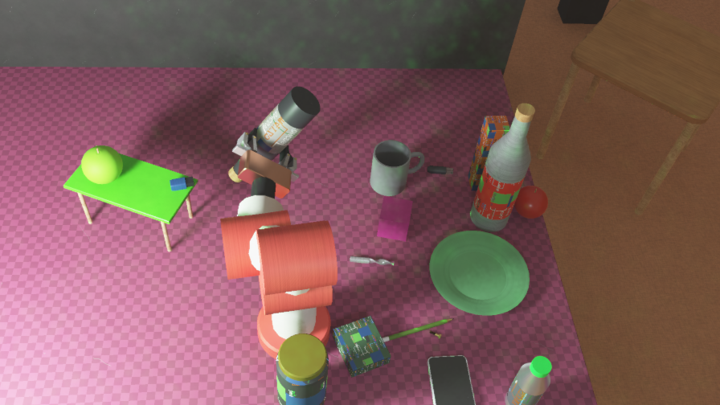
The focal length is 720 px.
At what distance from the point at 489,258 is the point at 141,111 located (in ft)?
2.651

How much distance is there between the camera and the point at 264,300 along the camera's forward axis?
42.75 inches

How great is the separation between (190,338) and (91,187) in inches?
12.82

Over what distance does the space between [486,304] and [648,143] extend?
1607 millimetres

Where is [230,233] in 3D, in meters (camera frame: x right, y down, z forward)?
(-0.194, 0.046, 1.084)

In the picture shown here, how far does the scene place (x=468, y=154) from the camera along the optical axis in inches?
61.48

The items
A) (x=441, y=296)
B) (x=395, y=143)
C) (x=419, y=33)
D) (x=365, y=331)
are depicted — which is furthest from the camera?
(x=419, y=33)

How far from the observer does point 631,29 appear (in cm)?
229.7

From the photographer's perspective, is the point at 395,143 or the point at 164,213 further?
the point at 395,143

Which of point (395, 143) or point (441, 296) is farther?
point (395, 143)

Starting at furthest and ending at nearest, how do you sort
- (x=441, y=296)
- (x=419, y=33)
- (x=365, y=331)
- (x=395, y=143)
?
(x=419, y=33) → (x=395, y=143) → (x=441, y=296) → (x=365, y=331)

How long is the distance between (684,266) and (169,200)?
1.719 meters

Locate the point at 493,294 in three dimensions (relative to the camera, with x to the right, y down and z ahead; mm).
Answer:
(248, 171, 1341)

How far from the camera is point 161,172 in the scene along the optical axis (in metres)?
1.326

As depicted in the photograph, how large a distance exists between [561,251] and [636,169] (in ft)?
1.623

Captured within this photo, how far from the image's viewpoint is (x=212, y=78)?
65.07 inches

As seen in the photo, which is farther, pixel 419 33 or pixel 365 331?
pixel 419 33

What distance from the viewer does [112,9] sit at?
5.021ft

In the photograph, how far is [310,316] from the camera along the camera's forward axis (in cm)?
118.3

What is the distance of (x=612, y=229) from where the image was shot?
7.799ft

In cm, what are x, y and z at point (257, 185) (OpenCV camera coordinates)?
(-16.9, -2.8, 119.0)

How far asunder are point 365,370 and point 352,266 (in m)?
0.216

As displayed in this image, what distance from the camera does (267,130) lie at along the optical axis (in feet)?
4.084
